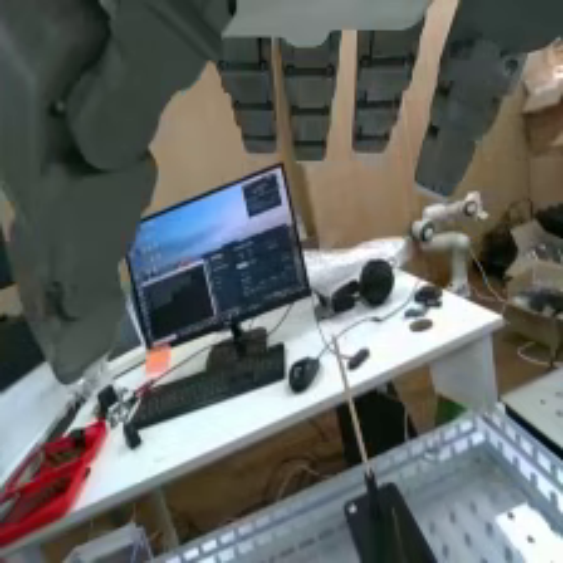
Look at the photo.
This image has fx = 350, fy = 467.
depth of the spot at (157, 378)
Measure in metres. approx. 1.029 metres
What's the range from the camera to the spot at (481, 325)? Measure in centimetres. approx. 70.5 centimetres
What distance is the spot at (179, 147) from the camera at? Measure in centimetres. approx. 259.3 centimetres
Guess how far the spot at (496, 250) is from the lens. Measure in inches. approx. 116.0 inches
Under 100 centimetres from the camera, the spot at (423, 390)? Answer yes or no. no
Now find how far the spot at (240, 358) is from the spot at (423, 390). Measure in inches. approx. 56.4 inches
